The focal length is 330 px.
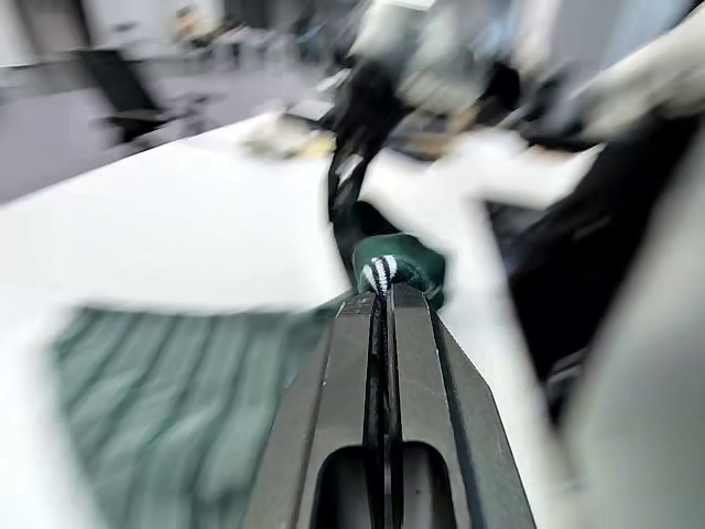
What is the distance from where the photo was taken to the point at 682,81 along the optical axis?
21.1 centimetres

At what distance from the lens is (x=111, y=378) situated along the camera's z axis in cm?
27.1

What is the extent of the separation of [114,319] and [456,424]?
37.1 cm

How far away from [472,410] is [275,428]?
34 millimetres

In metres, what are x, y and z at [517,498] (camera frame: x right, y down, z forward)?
(0.023, 0.032, 0.050)

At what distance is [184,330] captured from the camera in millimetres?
319

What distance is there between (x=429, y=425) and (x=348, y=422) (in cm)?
1.3

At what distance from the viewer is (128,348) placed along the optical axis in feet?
0.97

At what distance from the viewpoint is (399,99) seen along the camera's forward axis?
250mm

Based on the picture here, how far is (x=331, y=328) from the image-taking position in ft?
0.24

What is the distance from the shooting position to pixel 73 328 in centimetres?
30.9

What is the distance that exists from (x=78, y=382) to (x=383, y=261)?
0.975 feet

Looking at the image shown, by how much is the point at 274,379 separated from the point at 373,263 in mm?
212

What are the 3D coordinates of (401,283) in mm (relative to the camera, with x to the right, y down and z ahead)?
(11, 0, 96)

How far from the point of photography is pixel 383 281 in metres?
0.10

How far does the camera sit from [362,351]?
66 mm

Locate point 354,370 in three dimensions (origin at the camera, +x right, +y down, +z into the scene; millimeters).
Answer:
(-2, 17, 63)
